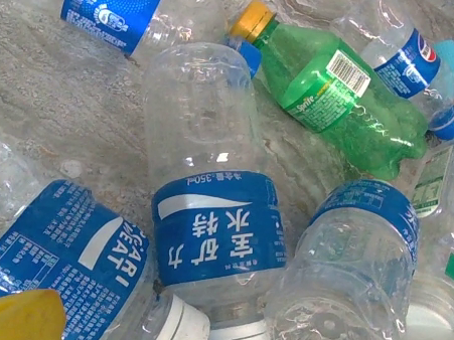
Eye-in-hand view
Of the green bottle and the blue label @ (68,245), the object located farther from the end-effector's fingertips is the green bottle.
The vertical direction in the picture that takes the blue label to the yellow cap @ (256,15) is up.
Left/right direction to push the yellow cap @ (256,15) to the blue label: left.
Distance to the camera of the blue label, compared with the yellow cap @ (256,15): closer.
